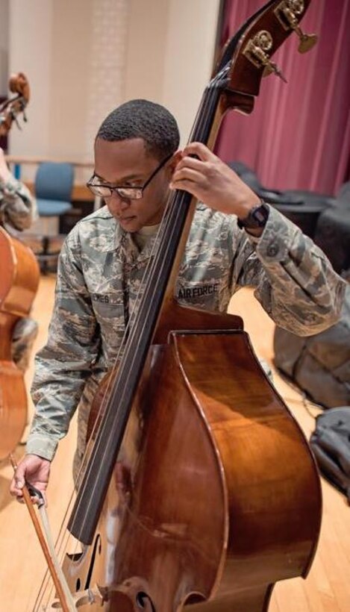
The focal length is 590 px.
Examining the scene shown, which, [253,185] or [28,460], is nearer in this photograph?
[28,460]

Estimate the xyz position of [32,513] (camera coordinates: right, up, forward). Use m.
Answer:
(-0.24, -0.34, 0.98)

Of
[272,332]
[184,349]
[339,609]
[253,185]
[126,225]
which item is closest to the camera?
[184,349]

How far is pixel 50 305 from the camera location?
158 inches

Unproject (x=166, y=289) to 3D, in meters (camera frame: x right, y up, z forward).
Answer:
(-0.01, 0.02, 0.86)

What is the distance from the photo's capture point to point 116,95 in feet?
16.6

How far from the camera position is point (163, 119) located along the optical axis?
0.98 m

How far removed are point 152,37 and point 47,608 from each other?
4.65m

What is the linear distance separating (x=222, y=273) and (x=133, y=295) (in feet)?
0.55

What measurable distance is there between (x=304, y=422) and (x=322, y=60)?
9.59 feet

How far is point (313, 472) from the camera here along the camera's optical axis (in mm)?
795

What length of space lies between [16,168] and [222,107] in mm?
4418

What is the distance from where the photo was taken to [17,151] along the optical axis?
5176 mm

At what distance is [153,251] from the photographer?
95cm

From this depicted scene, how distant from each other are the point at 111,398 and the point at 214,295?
0.88 ft

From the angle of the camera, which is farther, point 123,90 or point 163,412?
point 123,90

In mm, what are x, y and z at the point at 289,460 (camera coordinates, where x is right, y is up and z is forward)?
(152, -204, 785)

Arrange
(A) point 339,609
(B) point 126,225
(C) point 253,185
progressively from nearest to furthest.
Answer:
1. (B) point 126,225
2. (A) point 339,609
3. (C) point 253,185

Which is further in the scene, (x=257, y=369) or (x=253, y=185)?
(x=253, y=185)

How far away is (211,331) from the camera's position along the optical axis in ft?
2.81

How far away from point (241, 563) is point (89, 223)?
0.66 meters

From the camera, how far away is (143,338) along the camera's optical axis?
2.86 feet

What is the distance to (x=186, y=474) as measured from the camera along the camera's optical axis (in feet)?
2.57
